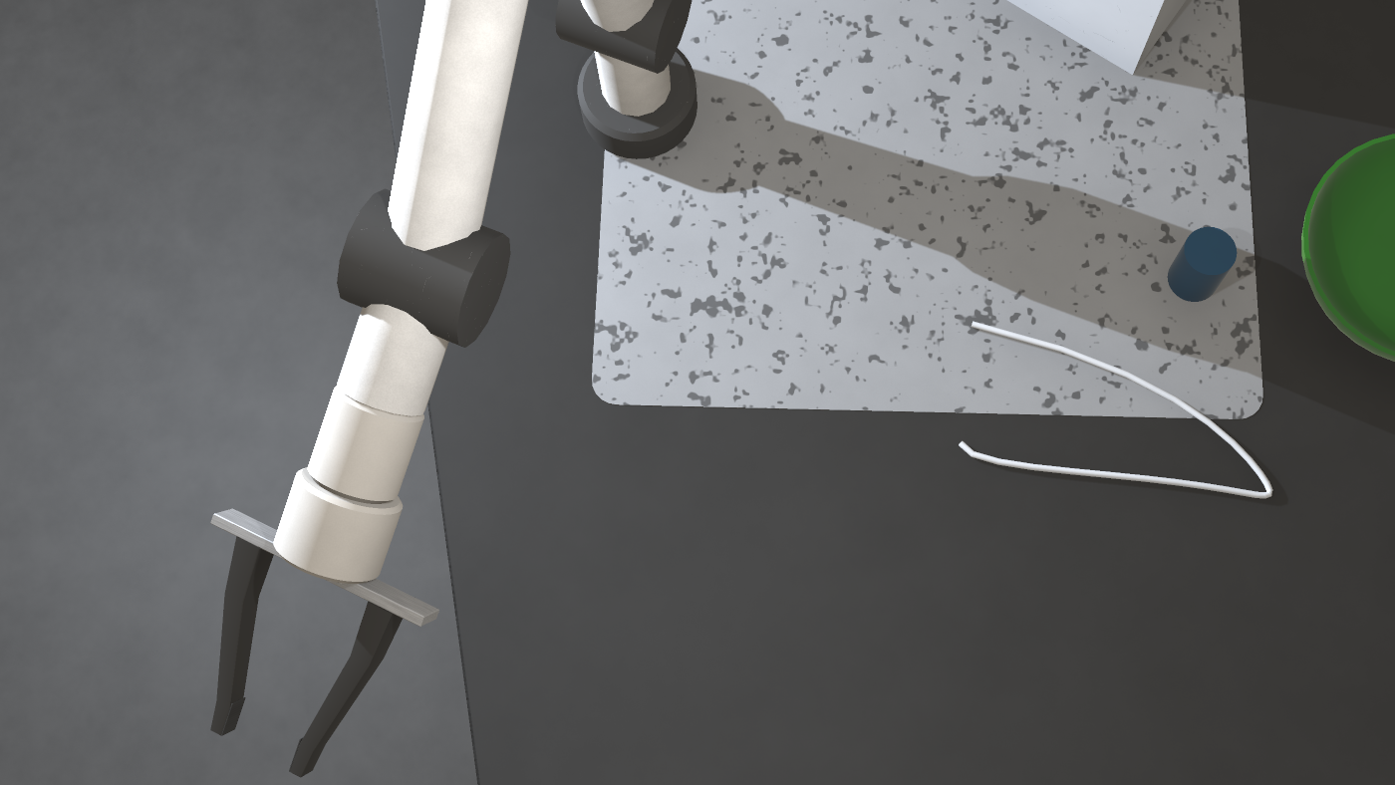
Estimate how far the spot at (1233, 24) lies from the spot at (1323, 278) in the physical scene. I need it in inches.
7.7
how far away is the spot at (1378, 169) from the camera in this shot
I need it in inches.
44.6
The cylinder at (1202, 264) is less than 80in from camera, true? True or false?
True
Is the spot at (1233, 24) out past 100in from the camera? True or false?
False
